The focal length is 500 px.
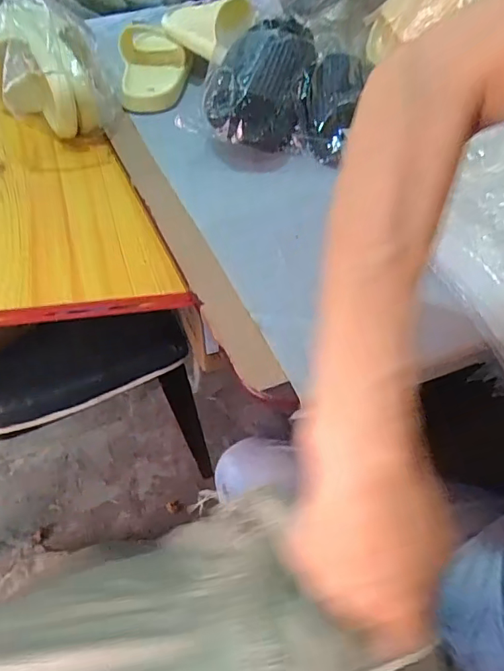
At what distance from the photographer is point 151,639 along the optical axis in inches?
15.06

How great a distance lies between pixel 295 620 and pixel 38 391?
46.3 centimetres

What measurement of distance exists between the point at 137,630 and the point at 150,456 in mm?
745

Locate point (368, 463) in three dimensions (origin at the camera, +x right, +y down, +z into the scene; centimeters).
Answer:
(5.6, 6.6, 26.3)

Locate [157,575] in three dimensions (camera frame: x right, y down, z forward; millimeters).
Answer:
(-107, 263, 523)

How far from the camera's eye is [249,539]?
1.443ft

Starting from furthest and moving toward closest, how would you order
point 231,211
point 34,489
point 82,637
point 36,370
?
point 34,489 → point 36,370 → point 231,211 → point 82,637

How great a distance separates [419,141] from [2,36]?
62.5 centimetres

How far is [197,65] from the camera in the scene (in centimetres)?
76.0

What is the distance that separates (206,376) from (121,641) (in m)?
0.903

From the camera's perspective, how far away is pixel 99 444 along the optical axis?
3.837 ft

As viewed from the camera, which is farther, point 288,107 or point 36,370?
point 36,370

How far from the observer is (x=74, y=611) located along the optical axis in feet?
1.585

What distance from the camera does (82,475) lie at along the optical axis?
1.128 metres

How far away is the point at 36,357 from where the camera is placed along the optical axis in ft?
2.141

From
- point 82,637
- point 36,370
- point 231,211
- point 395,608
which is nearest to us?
point 395,608

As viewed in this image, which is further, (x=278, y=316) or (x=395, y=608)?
(x=278, y=316)

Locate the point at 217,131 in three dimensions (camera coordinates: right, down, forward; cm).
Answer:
(-4.6, -22.6, 57.7)

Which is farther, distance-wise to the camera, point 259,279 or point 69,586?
point 69,586

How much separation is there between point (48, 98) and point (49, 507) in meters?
0.827

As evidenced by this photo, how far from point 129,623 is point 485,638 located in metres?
0.303

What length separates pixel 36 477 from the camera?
3.538 feet

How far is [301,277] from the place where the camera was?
0.474 metres
